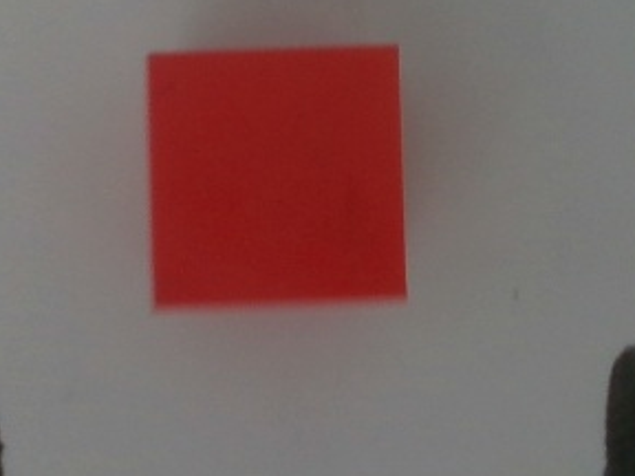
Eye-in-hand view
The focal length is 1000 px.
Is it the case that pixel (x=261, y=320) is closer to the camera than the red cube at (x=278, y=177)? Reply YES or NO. NO
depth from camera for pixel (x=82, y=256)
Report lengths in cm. 24.9
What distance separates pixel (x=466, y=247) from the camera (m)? 0.254
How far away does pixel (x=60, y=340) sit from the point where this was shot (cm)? 24.9
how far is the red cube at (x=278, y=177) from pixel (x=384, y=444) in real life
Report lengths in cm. 9.1
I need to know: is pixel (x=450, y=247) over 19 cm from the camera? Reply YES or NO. YES
